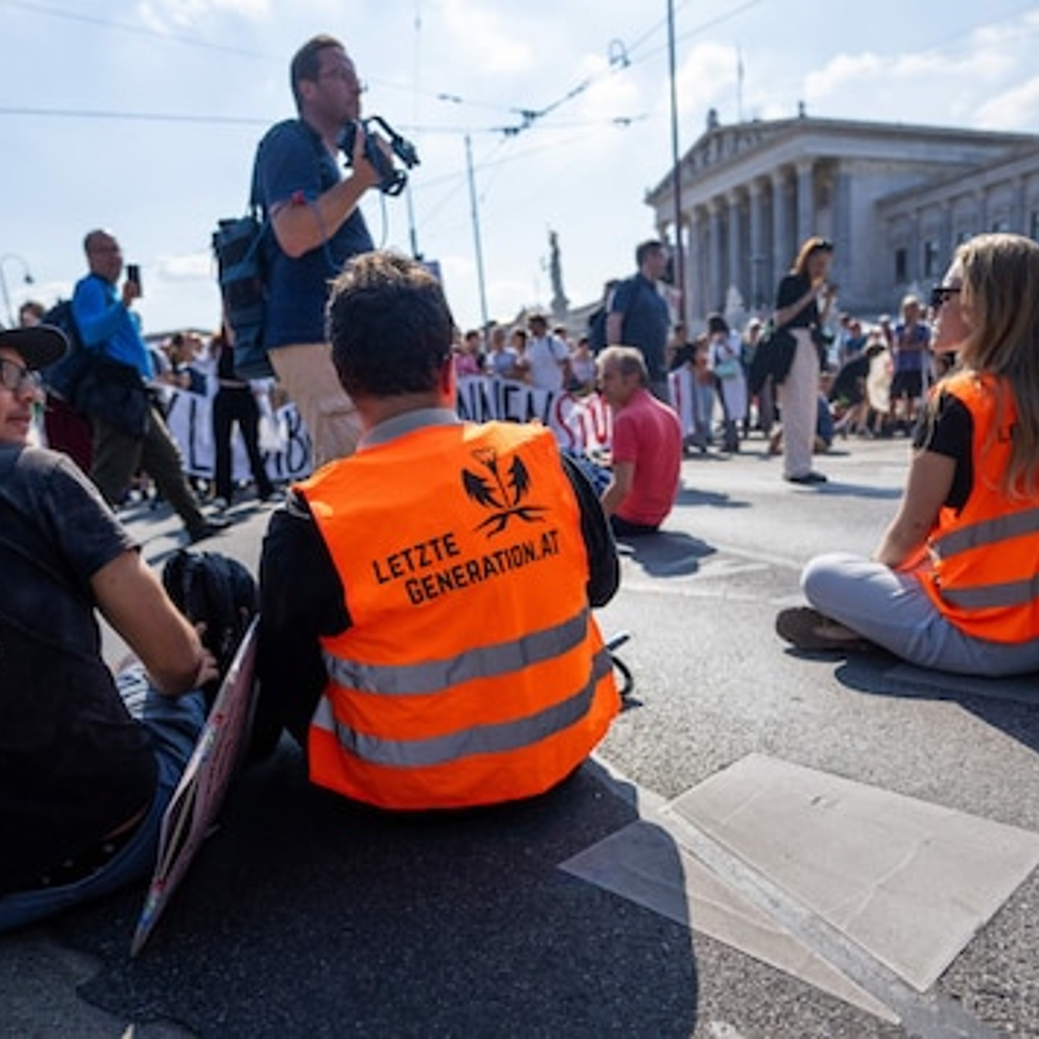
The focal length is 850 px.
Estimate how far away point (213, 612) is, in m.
2.162
